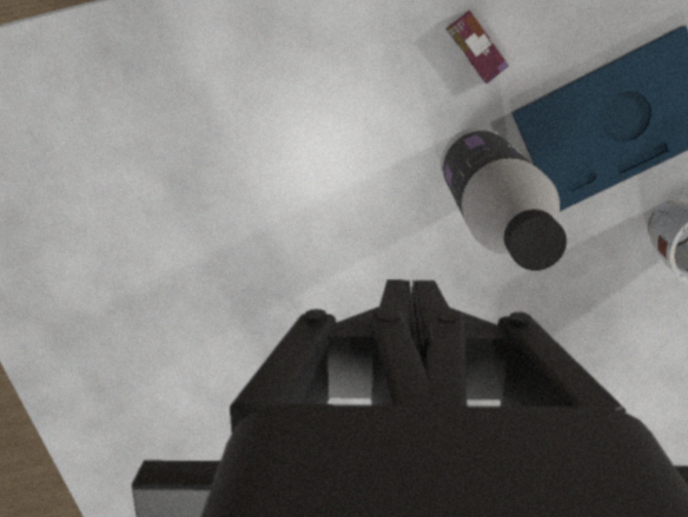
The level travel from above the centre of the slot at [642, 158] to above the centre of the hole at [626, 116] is 37 millimeters.
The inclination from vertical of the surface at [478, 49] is 90°.
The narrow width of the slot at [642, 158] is 9 millimeters.
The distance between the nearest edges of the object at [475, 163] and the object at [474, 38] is 34 millimeters.
